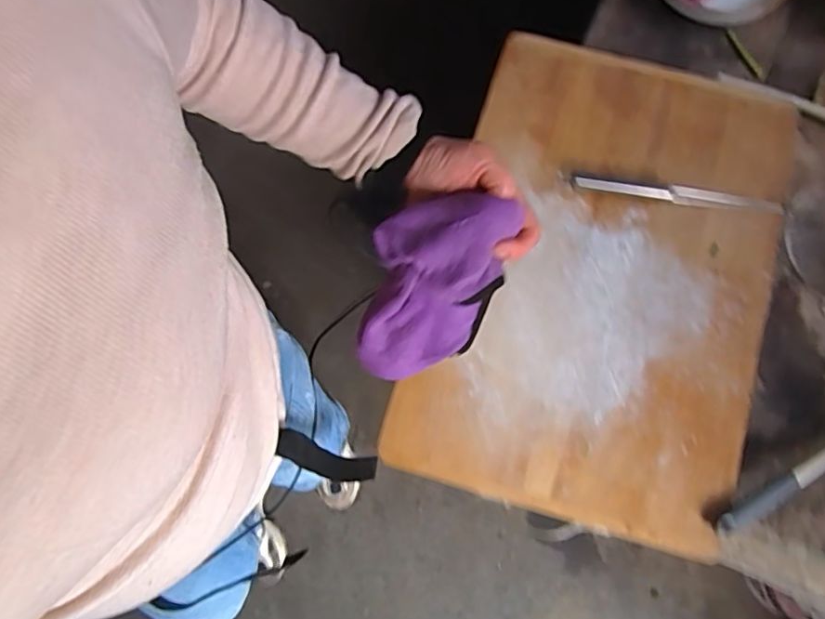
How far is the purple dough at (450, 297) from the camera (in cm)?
44.7
